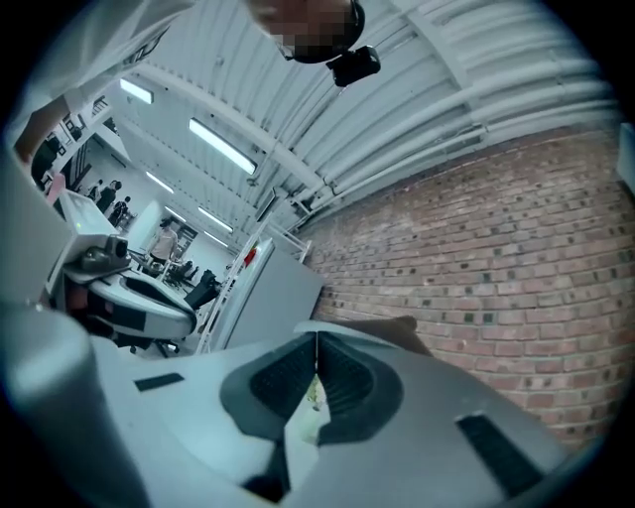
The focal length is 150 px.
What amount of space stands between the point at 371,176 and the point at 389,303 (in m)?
1.16

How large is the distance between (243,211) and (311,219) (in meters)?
2.12

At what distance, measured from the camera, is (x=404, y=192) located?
44.47 inches

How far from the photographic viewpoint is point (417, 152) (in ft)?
3.14

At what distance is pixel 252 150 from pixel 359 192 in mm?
1697

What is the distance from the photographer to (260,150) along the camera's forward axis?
1835 millimetres

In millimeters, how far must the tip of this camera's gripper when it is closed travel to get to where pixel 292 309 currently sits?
978

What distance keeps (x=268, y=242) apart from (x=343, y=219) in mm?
986

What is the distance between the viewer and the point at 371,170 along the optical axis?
124.4cm

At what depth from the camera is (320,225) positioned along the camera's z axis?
207.9 cm

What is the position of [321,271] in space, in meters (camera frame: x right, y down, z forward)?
(0.039, 0.168, 1.436)

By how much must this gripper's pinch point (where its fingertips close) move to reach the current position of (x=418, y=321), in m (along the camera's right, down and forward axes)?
(0.473, 0.264, 0.480)

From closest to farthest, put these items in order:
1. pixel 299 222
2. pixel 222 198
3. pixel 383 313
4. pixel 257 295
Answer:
1. pixel 383 313
2. pixel 257 295
3. pixel 299 222
4. pixel 222 198

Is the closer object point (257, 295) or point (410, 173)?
point (257, 295)

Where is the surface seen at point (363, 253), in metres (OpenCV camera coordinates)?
(0.354, -0.004, 1.132)

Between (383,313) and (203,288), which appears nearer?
(383,313)

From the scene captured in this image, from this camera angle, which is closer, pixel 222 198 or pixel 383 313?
pixel 383 313

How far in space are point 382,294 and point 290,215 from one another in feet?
6.68

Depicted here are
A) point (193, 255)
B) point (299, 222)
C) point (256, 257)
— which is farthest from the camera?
point (193, 255)

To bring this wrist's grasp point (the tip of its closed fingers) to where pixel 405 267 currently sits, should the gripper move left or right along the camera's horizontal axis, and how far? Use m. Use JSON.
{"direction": "right", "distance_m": 0.514}

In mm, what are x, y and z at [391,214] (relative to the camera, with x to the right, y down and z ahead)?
(593, -317, 1119)

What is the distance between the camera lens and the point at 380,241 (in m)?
1.06

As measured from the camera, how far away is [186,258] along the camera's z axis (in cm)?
507.0

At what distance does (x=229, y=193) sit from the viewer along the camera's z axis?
9.740ft

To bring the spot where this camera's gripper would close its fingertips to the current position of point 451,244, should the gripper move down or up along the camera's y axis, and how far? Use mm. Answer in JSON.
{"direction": "up", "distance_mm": 103}

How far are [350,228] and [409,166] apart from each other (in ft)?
2.68

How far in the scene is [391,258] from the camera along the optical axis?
90.7 cm
